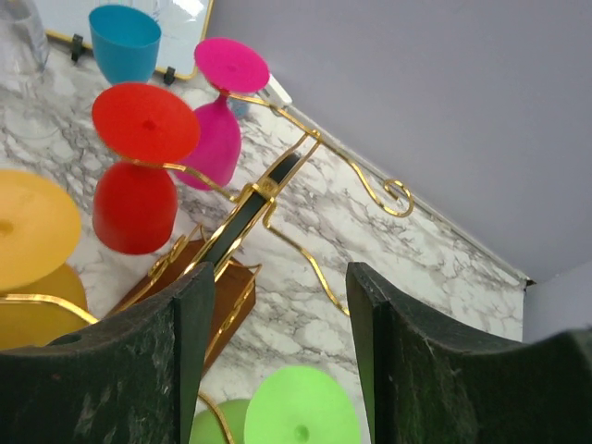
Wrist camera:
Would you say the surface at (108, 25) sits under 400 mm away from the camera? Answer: no
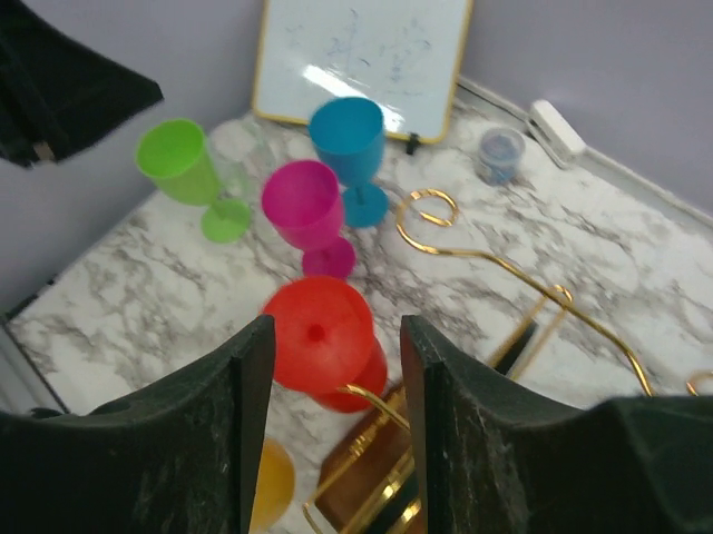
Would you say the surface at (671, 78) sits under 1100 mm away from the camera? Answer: yes
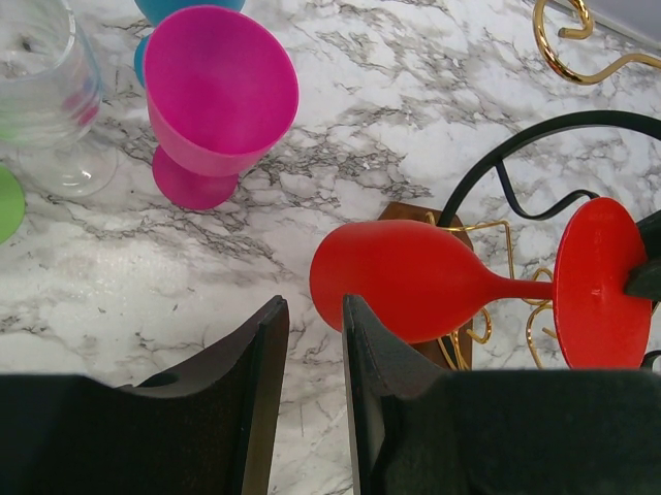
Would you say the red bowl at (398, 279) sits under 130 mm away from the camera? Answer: no
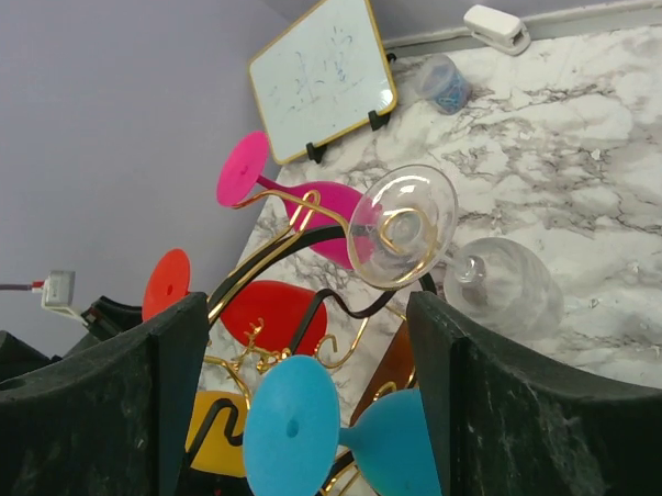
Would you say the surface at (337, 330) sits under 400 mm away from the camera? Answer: no
